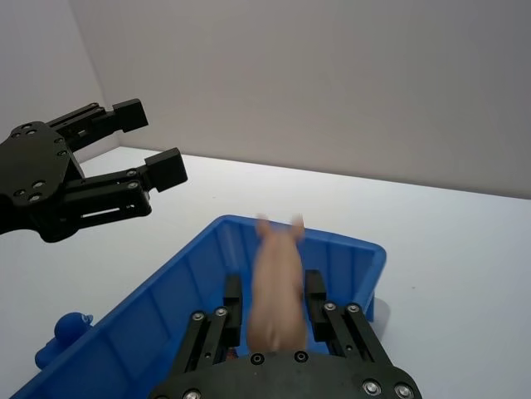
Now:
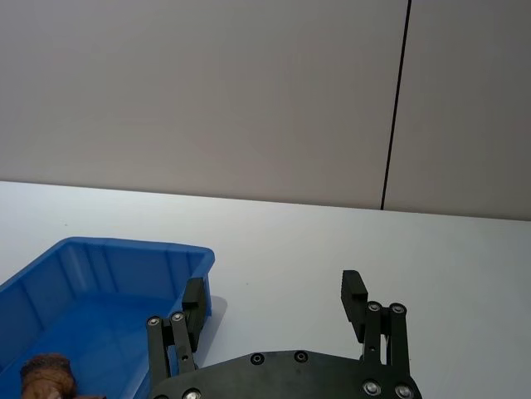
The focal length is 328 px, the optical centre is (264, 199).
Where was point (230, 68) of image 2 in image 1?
[400, 24]
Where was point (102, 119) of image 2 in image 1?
[248, 91]
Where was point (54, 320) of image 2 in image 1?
[210, 296]
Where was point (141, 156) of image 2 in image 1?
[284, 130]
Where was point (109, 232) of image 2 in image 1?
[254, 208]
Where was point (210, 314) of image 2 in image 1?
[371, 319]
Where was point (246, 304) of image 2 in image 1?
[414, 314]
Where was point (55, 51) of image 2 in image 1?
[209, 24]
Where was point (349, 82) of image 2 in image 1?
out of view
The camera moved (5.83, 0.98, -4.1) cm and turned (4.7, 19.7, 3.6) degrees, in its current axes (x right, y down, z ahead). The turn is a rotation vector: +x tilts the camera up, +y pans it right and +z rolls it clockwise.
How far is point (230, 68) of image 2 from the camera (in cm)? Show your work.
Same point in image 1: (400, 24)
Lens distortion: small
Without the rotation = (400, 24) rotated by (-4.7, -19.7, -3.6) degrees = (269, 64)
Parallax in x = 269 - 230 = 39 px
Pixels from centre = 269 - 264 = 5 px
Depth = (focal length * move right - pixels from centre * move ahead) / parallax = (328 * 5.83 - 5 * (-4.1)) / 39 = (1912.24 - (-20.5)) / 39 = 1932.74 / 39 = 49.6 cm
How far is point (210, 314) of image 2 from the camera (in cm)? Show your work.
Same point in image 1: (371, 319)
Lens distortion: small
Without the rotation = (371, 319) rotated by (-4.7, -19.7, -3.6) degrees = (264, 340)
Parallax in x = 264 - 210 = 54 px
Pixels from centre = 264 - 264 = 0 px
Depth = (focal length * move right - pixels from centre * move ahead) / parallax = (328 * 5.83 - 0 * (-4.1)) / 54 = (1912.24 - 0) / 54 = 1912.24 / 54 = 35.4 cm
